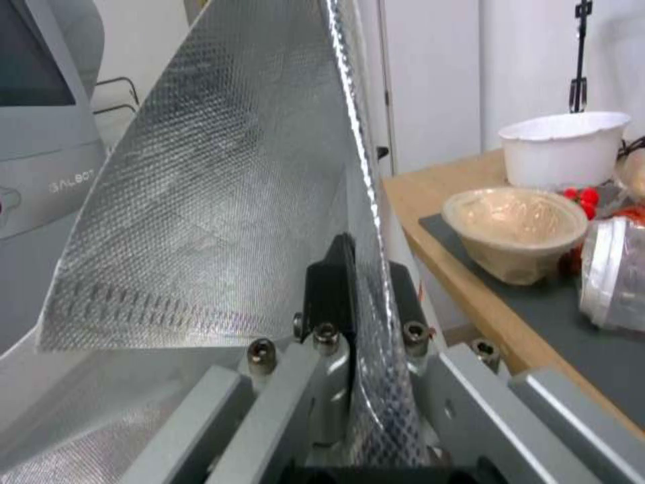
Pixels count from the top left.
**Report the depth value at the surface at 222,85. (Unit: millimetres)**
It's about 156 millimeters away.

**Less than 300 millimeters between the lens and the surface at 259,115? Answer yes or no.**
yes

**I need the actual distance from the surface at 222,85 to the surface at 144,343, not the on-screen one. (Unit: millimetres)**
I'd say 106 millimeters.

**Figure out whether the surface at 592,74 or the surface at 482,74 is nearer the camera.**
It's the surface at 592,74.

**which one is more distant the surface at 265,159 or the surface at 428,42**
The surface at 428,42 is farther.

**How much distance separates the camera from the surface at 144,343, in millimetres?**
Looks like 167 millimeters.

